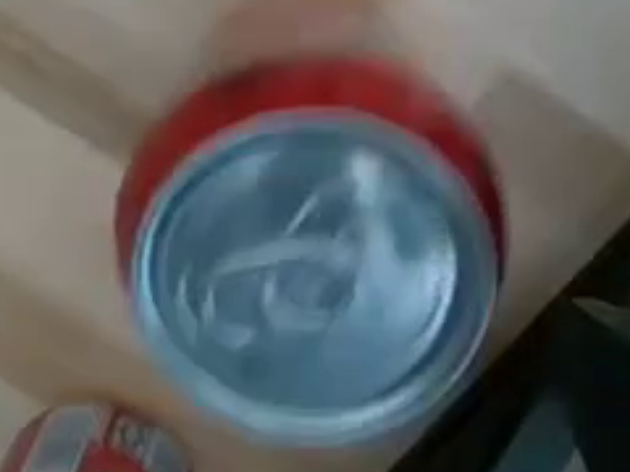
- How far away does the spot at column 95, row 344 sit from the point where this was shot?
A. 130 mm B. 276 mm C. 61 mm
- B.
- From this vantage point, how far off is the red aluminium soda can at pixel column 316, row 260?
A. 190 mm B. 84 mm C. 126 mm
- C.
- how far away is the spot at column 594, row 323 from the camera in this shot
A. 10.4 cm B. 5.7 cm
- A.
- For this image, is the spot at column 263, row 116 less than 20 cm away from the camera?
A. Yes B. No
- A.
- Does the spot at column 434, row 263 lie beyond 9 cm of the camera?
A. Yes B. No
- A.
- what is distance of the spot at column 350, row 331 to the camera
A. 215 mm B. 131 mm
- B.
